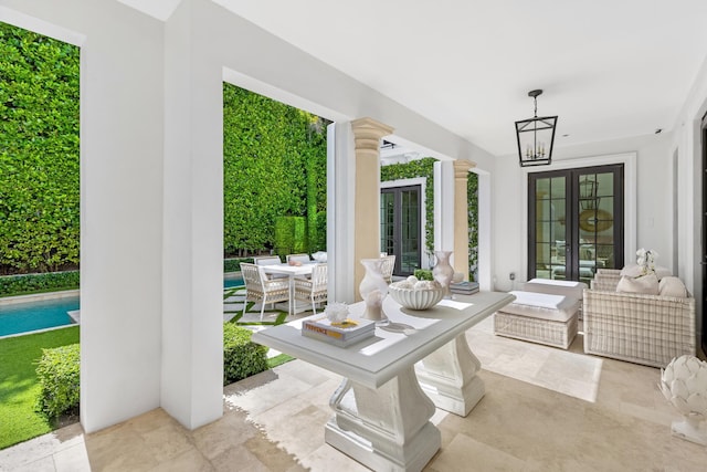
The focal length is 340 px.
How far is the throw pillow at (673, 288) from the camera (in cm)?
301.4
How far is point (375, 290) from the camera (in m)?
1.842
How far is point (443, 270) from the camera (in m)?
2.344
